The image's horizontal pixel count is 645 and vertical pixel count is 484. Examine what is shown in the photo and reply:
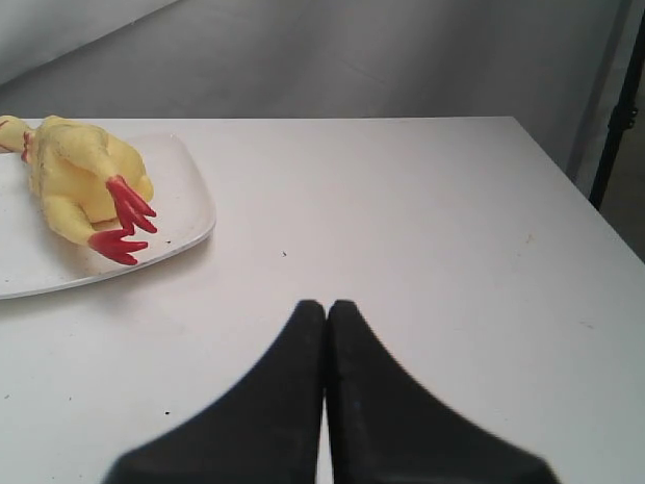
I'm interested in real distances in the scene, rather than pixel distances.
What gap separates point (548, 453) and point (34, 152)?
0.457m

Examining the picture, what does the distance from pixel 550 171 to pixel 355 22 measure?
16.81 inches

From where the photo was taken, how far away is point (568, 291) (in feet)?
1.359

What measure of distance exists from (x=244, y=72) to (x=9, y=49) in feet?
1.178

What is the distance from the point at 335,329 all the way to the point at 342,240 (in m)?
0.357

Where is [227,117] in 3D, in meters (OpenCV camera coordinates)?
(-0.168, -0.221, 0.898)

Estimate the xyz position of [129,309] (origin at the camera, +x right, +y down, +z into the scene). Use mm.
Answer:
(-142, 50, 381)

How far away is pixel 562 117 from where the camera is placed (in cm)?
89.9

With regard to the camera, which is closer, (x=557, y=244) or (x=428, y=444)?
(x=428, y=444)

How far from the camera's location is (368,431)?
0.214 feet

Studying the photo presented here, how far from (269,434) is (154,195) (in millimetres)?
459

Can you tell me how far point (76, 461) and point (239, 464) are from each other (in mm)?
284

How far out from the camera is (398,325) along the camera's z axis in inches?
14.94

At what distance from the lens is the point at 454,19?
2.698ft

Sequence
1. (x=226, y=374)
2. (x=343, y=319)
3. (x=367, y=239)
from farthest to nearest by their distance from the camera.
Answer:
(x=367, y=239) → (x=226, y=374) → (x=343, y=319)

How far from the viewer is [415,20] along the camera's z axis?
2.708 feet

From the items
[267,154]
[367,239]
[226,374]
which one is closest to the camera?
[226,374]

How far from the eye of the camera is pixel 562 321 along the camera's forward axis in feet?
1.276

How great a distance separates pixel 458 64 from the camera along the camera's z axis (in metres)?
0.865

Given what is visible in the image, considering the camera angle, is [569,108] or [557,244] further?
[569,108]

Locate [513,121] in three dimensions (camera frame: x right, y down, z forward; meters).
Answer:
(0.252, -0.160, 0.677)

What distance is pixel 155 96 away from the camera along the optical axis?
86.2 cm
